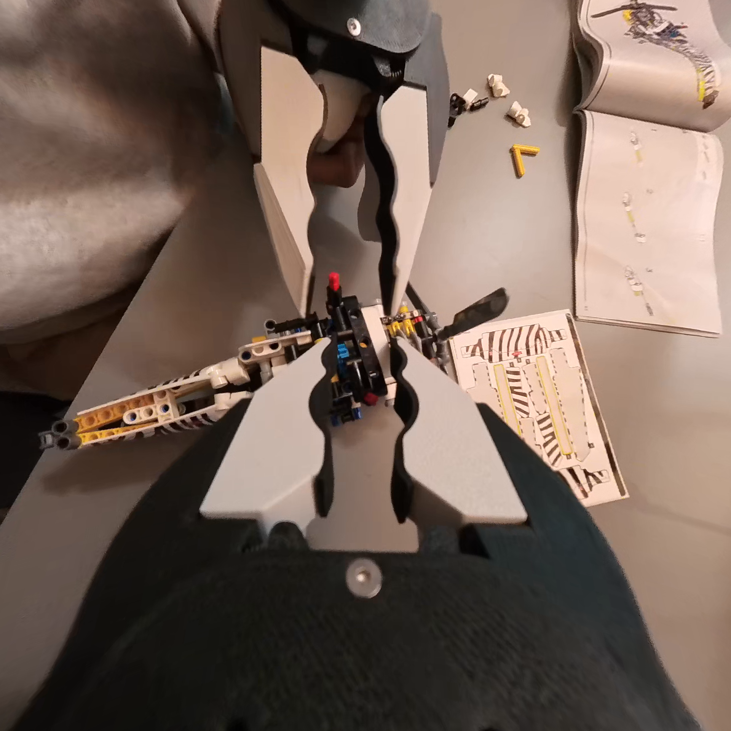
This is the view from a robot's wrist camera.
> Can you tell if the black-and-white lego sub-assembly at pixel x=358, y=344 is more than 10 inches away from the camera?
No
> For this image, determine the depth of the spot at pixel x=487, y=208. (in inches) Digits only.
9.9
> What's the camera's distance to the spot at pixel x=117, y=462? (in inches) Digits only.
7.7
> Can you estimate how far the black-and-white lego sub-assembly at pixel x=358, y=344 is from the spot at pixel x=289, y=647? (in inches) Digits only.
4.6
